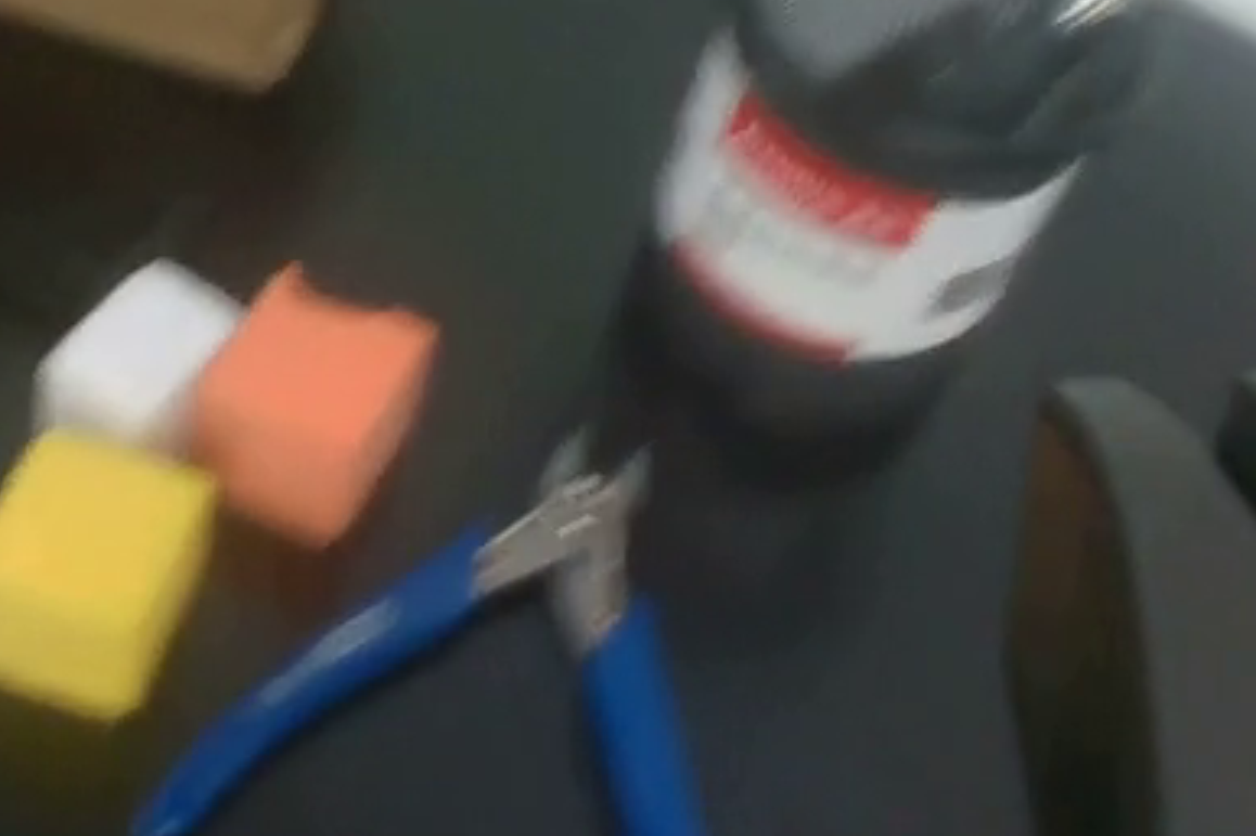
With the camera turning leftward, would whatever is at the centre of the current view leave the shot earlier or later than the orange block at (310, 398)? Earlier
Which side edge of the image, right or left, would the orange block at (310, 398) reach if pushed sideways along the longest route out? Right
